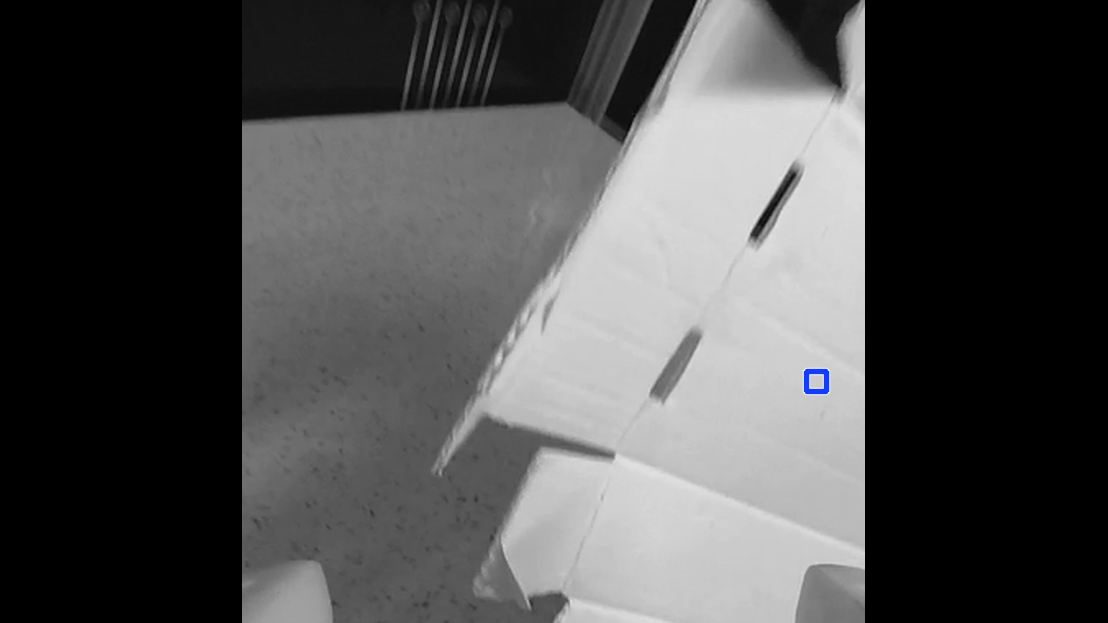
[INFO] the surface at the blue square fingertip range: 115 mm.
